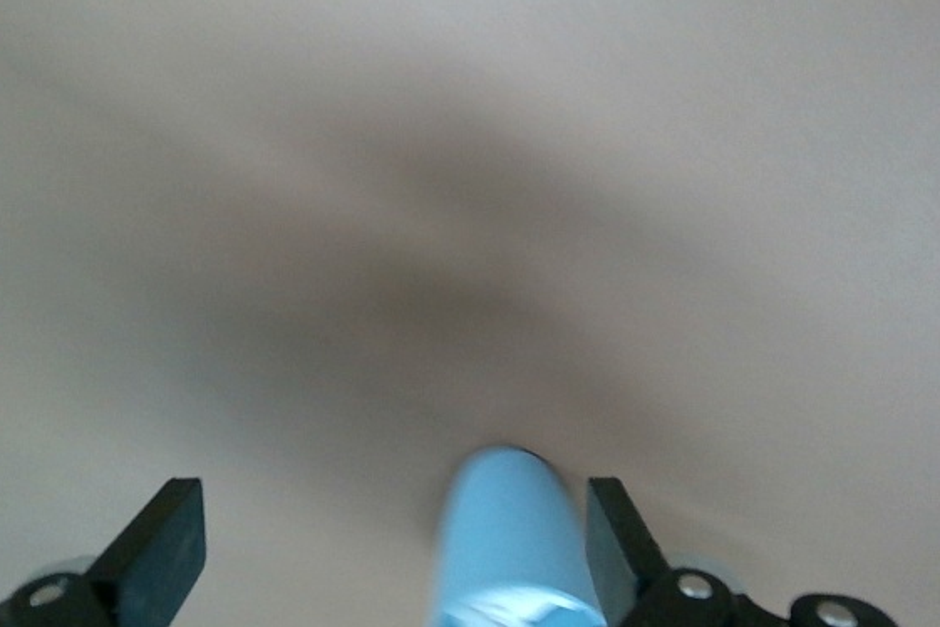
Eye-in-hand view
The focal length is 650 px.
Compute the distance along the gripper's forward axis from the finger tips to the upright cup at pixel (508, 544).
100 mm
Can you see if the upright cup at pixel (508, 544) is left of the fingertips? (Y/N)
N
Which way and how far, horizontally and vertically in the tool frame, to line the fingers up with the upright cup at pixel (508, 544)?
right by 40 mm and down by 71 mm
